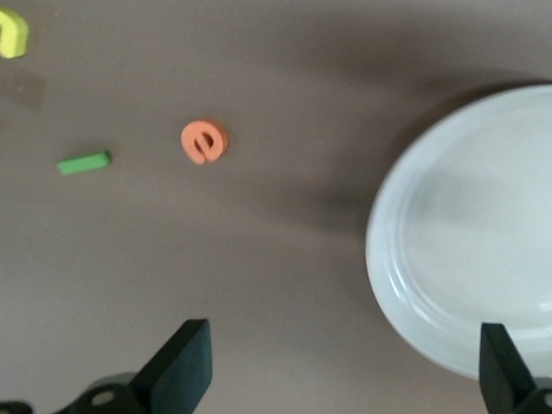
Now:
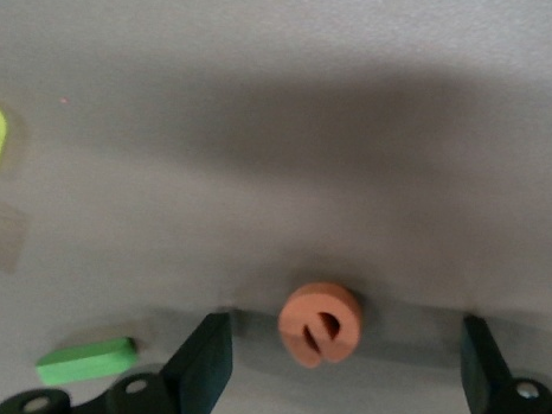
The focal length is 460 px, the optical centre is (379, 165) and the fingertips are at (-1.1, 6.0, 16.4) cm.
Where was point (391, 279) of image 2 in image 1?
[241, 118]
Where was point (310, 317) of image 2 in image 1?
[197, 134]
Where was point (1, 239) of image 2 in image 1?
[27, 94]
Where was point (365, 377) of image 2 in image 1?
[231, 174]
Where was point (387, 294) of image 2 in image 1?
[241, 127]
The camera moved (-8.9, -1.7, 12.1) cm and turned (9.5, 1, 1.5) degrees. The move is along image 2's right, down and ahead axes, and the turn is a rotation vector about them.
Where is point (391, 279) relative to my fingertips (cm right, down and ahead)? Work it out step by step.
In image 1: (241, 118)
Lens distortion: small
Corrected for the turn = (241, 118) rotated by (-9.5, -1, -1.5) degrees = (232, 198)
Disparity in x = 232 - 391 = -159 px
Pixels from centre = 232 - 379 = -147 px
Depth = (focal length * move right - pixels from centre * move ahead) / disparity = (460 * (-8.9) - (-147) * 12.1) / (-159) = (-4094 - (-1778.7)) / (-159) = -2315.3 / (-159) = 14.6 cm
Right of the camera = (x - centre x) * depth / focal length = (391 - 379) * 14.6 / 460 = 0.4 cm
Down from the camera = (y - centre y) * depth / focal length = (279 - 165) * 14.6 / 460 = 3.6 cm
Offset = (right, down, depth) - fingertips = (0.4, 3.6, 14.6) - (-1.1, 6.0, 16.4) = (1.5, -2.4, -1.8) cm
Between the fingers? no
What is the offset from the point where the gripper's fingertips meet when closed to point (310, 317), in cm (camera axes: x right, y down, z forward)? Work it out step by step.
In image 1: (197, 134)
Lens distortion: small
Corrected for the turn = (197, 134) rotated by (-9.5, -1, -1.5) degrees = (187, 215)
Disparity in x = 187 - 310 = -123 px
Pixels from centre = 187 - 379 = -192 px
Depth = (focal length * move right - pixels from centre * move ahead) / disparity = (460 * (-8.9) - (-192) * 12.1) / (-123) = (-4094 - (-2323.2)) / (-123) = -1770.8 / (-123) = 14.4 cm
Right of the camera = (x - centre x) * depth / focal length = (310 - 379) * 14.4 / 460 = -2.2 cm
Down from the camera = (y - centre y) * depth / focal length = (317 - 165) * 14.4 / 460 = 4.8 cm
Offset = (right, down, depth) - fingertips = (-2.2, 4.8, 14.4) - (-1.1, 6.0, 16.4) = (-1.1, -1.2, -2.0) cm
Between the fingers? maybe
